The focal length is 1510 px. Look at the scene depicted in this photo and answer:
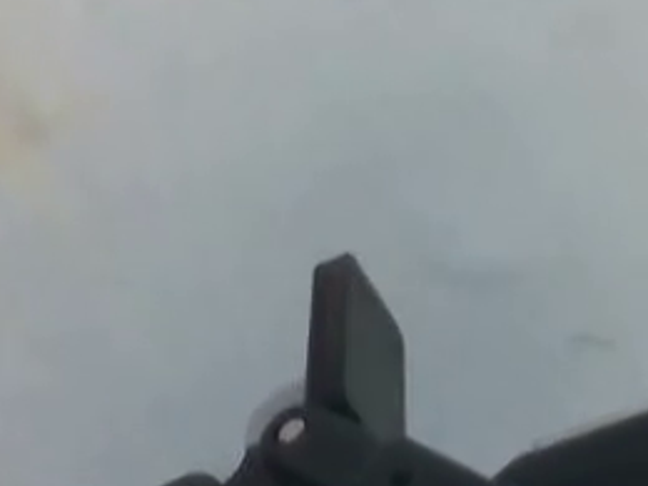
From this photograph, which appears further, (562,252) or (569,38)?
(562,252)

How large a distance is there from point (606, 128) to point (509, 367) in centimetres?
8.9

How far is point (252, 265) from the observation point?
18.32 inches

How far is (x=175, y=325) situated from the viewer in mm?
476

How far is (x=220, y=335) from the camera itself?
0.478m

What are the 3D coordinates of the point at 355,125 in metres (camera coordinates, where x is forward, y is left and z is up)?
(0.441, -0.009, 0.033)

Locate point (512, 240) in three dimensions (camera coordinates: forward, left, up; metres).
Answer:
(0.462, -0.057, 0.001)

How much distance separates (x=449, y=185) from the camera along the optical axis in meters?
0.452

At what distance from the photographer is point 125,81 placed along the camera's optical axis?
434 millimetres

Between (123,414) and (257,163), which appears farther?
(123,414)

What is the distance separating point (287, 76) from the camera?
43.3cm

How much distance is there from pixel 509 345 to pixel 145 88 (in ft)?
0.461

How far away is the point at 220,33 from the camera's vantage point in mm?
427

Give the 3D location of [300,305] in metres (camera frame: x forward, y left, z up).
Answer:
(0.473, 0.007, -0.019)

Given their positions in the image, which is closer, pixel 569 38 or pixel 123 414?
pixel 569 38

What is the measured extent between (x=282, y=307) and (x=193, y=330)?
0.029 meters

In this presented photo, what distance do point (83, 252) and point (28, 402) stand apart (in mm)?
60

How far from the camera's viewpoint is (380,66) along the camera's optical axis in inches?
17.00

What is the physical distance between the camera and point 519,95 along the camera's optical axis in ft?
1.435

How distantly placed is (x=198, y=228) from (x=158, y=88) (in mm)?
46

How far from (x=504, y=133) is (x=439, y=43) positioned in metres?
0.034
